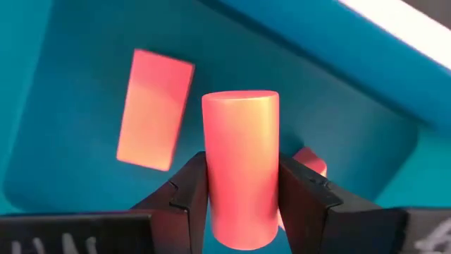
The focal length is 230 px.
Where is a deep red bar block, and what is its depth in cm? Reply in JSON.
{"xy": [160, 74], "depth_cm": 12.6}
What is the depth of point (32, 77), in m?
0.134
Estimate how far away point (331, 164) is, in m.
0.162
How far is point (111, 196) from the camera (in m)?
0.162
